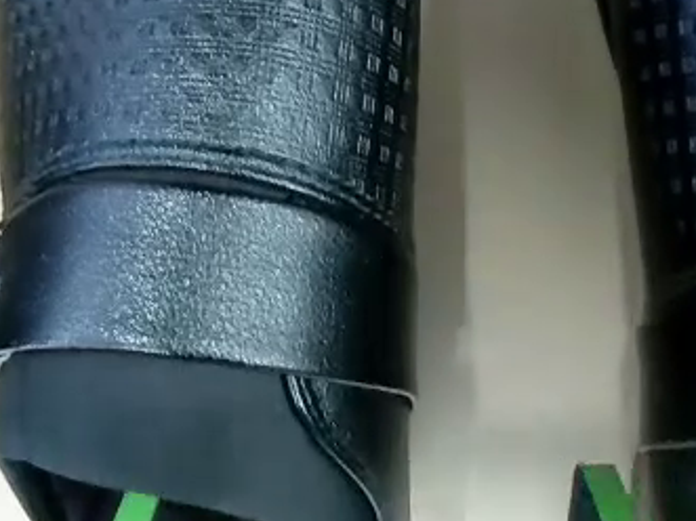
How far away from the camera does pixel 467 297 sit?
0.616 feet

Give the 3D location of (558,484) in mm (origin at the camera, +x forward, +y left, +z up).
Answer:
(213, -62, -66)

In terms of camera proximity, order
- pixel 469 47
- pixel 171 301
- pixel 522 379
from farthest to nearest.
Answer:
pixel 522 379 > pixel 469 47 > pixel 171 301

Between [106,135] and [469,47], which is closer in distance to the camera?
[106,135]

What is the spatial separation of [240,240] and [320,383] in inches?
0.87

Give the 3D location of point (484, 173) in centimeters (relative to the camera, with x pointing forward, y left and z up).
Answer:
(17.2, -3.1, 2.0)

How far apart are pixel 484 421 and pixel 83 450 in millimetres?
135

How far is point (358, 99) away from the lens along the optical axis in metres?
0.110

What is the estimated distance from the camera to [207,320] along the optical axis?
95mm

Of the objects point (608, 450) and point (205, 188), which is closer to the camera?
point (205, 188)

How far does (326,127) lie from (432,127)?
68mm

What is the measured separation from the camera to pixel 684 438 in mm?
109

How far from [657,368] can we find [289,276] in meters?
0.064

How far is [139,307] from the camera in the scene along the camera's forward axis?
0.095m

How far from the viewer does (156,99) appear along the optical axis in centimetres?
10.2

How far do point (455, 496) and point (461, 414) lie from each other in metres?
0.032

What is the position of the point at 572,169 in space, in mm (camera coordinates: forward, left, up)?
(168, -51, 21)

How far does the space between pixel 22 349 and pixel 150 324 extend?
0.021 m

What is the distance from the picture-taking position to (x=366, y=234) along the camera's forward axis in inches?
4.33

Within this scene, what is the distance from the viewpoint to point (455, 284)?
0.612ft

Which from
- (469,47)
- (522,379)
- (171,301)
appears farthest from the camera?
(522,379)

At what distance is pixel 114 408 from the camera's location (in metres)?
0.093

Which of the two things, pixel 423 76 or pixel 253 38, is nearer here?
pixel 253 38
